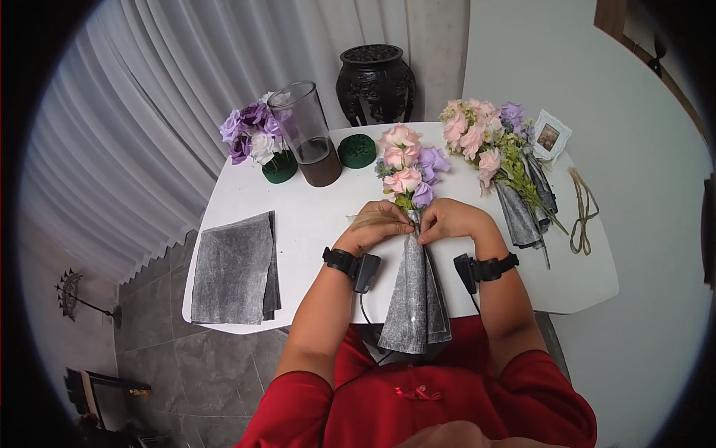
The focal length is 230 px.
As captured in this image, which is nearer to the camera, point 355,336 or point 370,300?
point 370,300

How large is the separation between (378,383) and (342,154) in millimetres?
509

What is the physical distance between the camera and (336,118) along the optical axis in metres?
1.131

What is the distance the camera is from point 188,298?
1.509 ft

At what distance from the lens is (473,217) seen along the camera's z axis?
335 millimetres

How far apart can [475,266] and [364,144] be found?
15.67 inches

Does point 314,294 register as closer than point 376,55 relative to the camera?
Yes

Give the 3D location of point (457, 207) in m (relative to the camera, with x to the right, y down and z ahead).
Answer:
(0.140, -0.038, 0.345)

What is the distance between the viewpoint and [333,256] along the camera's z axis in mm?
394

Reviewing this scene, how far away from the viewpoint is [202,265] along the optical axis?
498 millimetres

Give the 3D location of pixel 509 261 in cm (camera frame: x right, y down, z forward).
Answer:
(22.9, 4.8, 32.2)

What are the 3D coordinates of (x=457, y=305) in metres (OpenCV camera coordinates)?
(0.166, 0.138, 0.391)

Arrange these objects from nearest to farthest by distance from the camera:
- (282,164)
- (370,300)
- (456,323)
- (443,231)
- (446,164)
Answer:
(443,231)
(370,300)
(446,164)
(282,164)
(456,323)

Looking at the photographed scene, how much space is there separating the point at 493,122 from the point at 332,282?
1.891 ft

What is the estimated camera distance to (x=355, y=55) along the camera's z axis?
0.800 meters

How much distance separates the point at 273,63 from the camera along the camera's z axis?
2.776 ft

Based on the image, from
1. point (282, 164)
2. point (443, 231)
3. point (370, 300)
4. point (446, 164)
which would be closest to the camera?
point (443, 231)

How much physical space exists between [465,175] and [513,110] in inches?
12.36

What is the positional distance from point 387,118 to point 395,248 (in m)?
0.747

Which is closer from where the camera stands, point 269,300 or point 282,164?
point 269,300

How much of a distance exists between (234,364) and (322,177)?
1270mm

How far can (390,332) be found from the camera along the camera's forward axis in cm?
38.3

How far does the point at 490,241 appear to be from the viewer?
325mm
